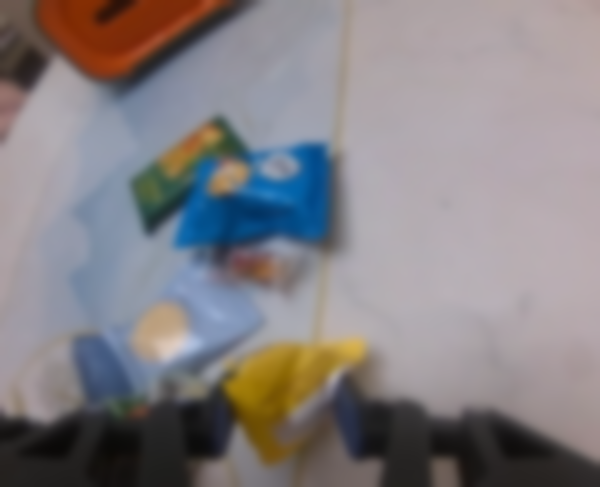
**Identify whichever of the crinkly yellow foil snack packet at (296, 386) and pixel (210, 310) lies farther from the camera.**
Pixel (210, 310)

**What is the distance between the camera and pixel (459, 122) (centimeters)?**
22.8 cm

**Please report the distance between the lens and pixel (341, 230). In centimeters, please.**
22.1 cm

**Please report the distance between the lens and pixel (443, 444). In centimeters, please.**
8.5 cm

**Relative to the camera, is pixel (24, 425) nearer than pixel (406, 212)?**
Yes

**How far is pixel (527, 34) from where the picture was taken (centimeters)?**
24.4 cm

